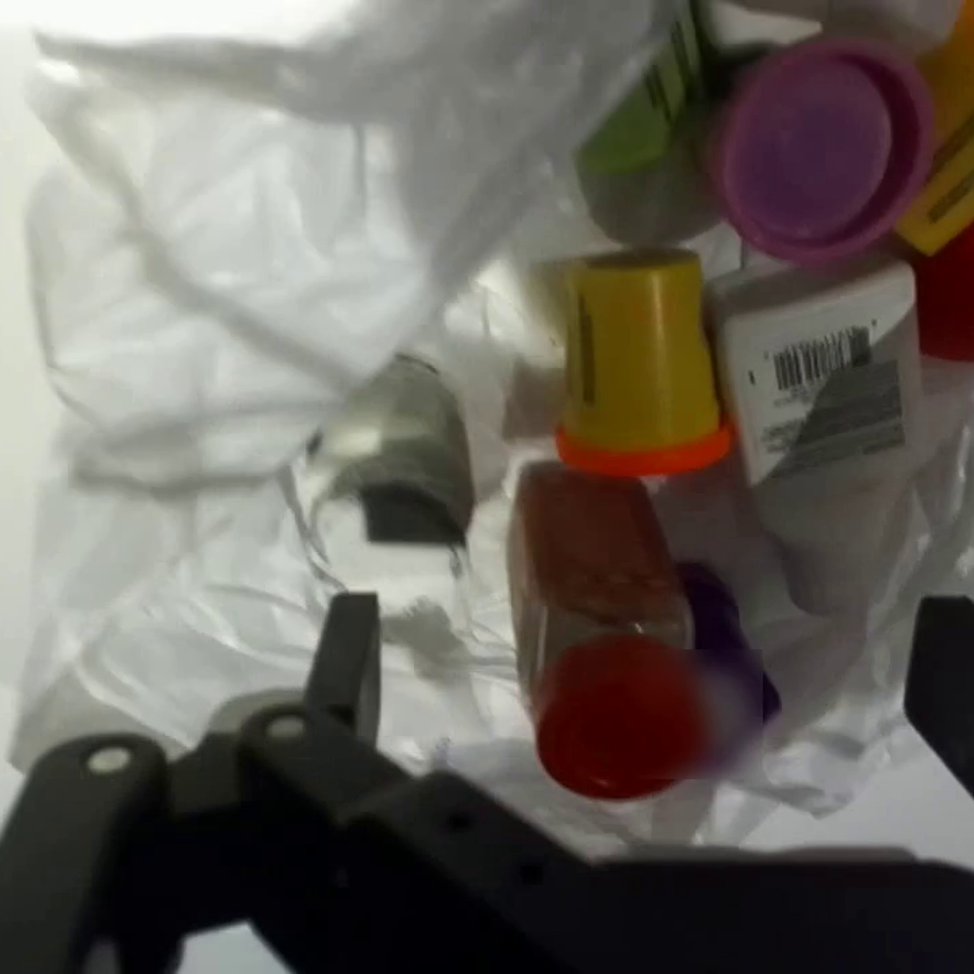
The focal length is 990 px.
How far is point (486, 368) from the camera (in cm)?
30.8
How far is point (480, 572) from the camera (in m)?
0.34
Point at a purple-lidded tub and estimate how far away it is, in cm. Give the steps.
Location: (820, 148)
Edge pixels: (710, 150), (931, 150)
Span in the image = 931 - 710 = 221 px
Actual span ≈ 5.1 cm
Distance = focal length * actual span / span in the image = 990 * 5.1 / 221 = 22.8 cm
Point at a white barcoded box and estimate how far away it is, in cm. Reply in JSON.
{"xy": [817, 374], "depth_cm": 28.1}
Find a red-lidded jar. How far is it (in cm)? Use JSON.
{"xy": [613, 725], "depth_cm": 24.3}
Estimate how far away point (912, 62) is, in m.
0.24
